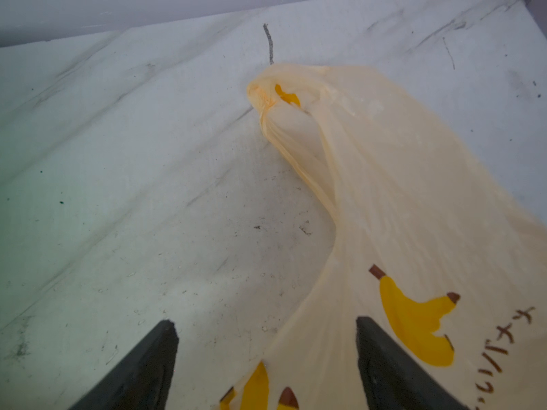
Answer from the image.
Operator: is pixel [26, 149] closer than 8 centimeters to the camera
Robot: no
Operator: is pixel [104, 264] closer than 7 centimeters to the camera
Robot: no
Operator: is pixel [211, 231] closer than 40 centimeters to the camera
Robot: yes
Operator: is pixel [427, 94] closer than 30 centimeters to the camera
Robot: yes
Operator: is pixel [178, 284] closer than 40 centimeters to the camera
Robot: yes
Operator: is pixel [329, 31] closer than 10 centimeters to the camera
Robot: no
